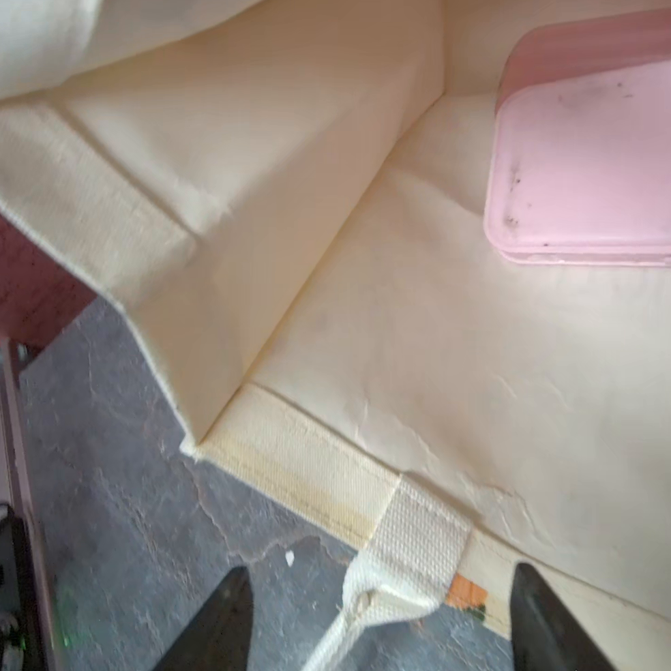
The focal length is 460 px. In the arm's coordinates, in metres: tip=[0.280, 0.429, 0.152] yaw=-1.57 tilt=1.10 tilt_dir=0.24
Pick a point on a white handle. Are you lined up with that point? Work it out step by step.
White handle: at (420, 537)
Going straight down, the gripper lands at: (507, 630)
Error right in the image ≈ -0.022 m
Error up in the image ≈ 0.029 m
Image right, in the arm's axes = (cos(yaw), sin(yaw)) = (cos(-1.57), sin(-1.57)) = (0.001, -1.000)
Image up, in the arm's axes = (-sin(yaw), cos(yaw)) = (1.000, 0.001)
Move = error right × image right + error up × image up = -0.022 × (0.001, -1.000) + 0.029 × (1.000, 0.001) = (0.029, 0.022) m
New position = tip + move = (0.280, 0.429) + (0.029, 0.022) = (0.309, 0.451) m
Length of the move = √(0.029² + 0.022²) = 0.036 m
Lined up (within 0.02 m)? 0.036 ≥ 0.02, so no
